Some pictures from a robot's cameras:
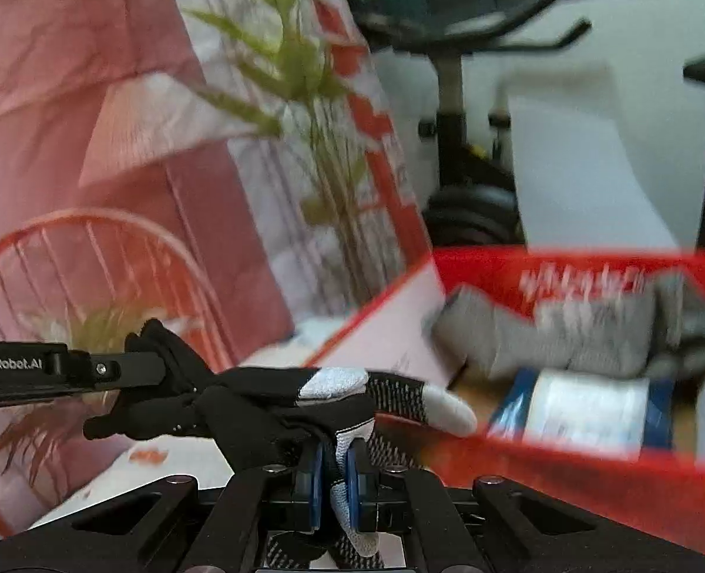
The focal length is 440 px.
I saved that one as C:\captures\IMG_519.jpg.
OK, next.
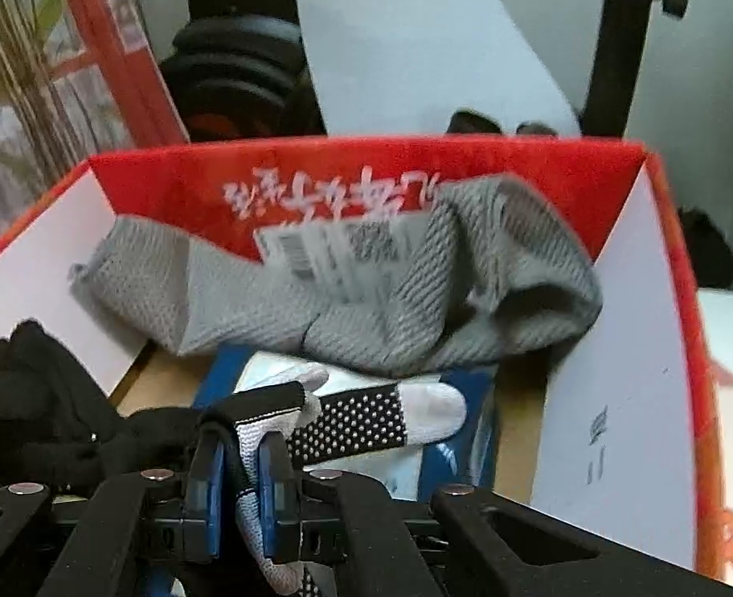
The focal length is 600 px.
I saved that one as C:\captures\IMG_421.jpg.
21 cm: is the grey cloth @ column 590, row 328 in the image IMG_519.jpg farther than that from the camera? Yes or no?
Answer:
yes
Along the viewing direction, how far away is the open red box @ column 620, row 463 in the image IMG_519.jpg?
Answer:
roughly 13.9 cm
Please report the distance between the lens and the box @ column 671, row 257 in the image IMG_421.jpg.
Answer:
roughly 18.6 cm
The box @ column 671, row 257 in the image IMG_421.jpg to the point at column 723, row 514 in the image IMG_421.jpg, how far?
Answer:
roughly 9.7 cm
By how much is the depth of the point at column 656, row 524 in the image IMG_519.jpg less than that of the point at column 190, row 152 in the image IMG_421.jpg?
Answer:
16.3 cm
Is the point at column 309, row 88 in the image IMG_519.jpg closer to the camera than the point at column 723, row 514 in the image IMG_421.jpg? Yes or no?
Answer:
no
